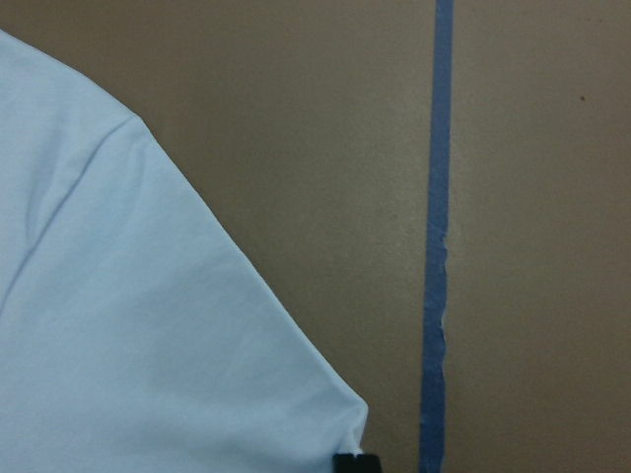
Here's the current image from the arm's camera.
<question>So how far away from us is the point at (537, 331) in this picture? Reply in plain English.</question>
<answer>It's about 20.1 cm away.</answer>
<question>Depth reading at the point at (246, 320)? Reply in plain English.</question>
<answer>Roughly 20.4 cm from the viewpoint.</answer>
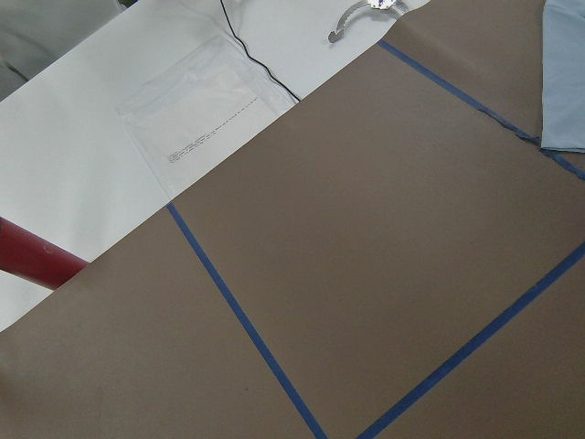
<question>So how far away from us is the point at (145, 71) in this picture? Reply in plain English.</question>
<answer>It's about 93.4 cm away.</answer>
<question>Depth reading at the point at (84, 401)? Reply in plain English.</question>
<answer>Roughly 51.6 cm from the viewpoint.</answer>
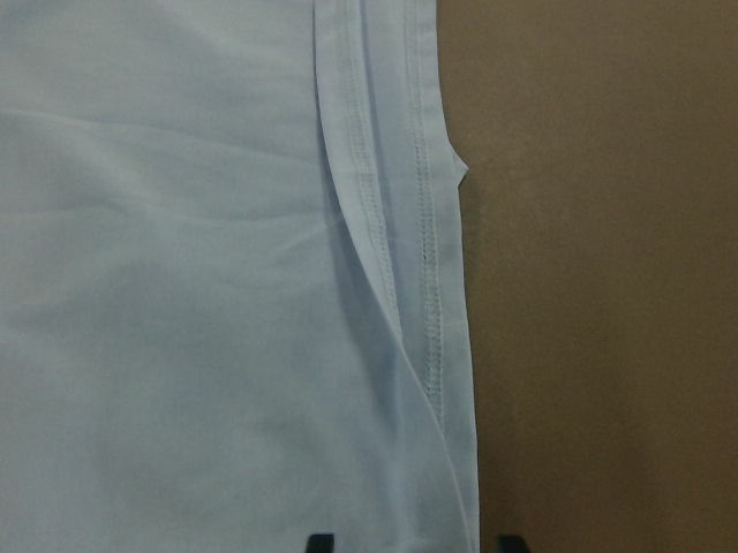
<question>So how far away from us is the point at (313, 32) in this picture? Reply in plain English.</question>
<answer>It's about 28.6 cm away.</answer>
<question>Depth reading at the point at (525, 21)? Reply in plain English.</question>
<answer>Roughly 29.7 cm from the viewpoint.</answer>
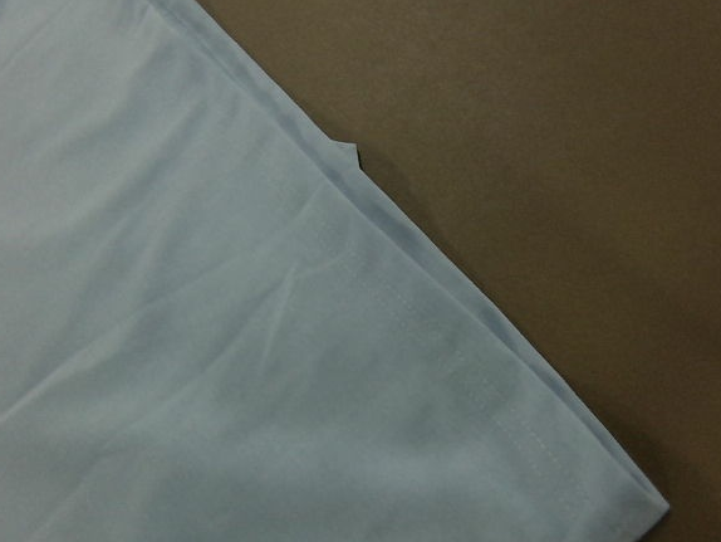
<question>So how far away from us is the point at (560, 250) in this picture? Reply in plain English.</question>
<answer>It's about 20.1 cm away.</answer>
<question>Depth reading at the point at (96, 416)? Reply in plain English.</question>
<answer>Roughly 24.6 cm from the viewpoint.</answer>
